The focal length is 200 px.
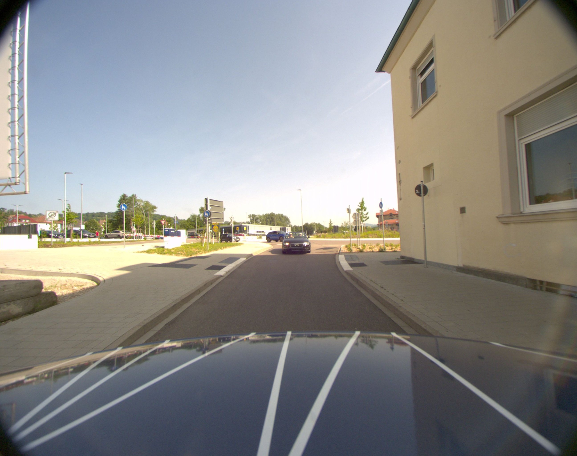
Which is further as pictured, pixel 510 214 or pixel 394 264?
pixel 394 264

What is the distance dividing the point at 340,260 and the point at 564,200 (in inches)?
286

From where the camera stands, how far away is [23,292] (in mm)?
3712

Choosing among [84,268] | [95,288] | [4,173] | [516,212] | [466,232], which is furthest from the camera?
[84,268]

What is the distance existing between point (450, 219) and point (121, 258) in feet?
42.7

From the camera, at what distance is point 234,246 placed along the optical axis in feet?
56.4

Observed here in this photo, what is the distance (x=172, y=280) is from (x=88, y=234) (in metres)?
36.3

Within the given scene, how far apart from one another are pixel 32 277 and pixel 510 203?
498 inches

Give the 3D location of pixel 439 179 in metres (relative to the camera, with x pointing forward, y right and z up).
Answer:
(6.22, 4.58, 1.56)

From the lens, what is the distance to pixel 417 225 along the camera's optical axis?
7.37 metres

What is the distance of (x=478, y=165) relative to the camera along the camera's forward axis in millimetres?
4946

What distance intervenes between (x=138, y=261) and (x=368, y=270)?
9.72m

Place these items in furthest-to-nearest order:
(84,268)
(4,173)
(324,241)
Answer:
(324,241)
(84,268)
(4,173)

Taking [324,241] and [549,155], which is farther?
[324,241]

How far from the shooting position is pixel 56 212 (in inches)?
741

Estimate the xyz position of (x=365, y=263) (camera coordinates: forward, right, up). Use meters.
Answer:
(8.91, 3.34, -1.47)

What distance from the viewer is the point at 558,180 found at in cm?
549

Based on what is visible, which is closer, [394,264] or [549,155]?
[549,155]

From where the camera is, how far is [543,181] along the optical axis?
17.9ft

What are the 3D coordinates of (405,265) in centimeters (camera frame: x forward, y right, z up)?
(799, 457, -137)

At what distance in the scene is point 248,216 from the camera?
69.4 metres

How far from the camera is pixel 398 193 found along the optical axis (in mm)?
8517

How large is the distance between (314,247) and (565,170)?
45.7 ft
